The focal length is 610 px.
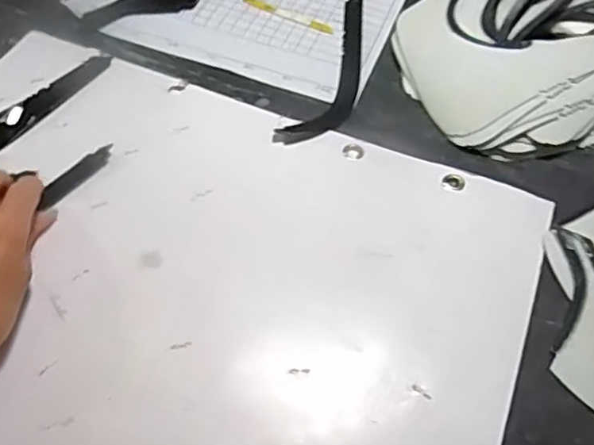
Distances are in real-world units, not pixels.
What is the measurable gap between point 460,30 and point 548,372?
31.2 centimetres

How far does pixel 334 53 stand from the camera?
0.568m

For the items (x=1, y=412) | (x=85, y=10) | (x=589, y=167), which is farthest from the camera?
(x=85, y=10)

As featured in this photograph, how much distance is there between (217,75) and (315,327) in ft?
0.845

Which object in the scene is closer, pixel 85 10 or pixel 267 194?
pixel 267 194

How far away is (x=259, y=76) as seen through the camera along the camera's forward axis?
1.778ft

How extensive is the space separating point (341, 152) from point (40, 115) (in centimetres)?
24.2

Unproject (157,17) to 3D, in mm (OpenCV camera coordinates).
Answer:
(-131, -192, 577)

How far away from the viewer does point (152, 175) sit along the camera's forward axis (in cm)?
46.1

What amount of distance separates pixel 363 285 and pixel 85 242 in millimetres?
195

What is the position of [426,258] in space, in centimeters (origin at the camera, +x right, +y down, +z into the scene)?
(9.0, 2.5, 43.2)

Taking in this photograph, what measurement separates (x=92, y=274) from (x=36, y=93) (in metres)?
0.182

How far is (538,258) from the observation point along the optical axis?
43.5 centimetres

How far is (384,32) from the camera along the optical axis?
59.2cm

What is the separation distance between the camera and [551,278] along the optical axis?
42.5cm

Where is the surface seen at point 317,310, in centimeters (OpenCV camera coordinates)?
(1.3, 5.8, 40.2)

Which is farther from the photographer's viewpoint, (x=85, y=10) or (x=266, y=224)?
(x=85, y=10)

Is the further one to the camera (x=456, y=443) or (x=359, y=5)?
(x=359, y=5)

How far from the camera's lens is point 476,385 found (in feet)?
1.232

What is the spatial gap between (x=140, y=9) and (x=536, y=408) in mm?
480

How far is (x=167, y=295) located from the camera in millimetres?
401

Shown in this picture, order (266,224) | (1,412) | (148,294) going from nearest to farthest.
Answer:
(1,412) → (148,294) → (266,224)

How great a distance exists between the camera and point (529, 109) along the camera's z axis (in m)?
0.498
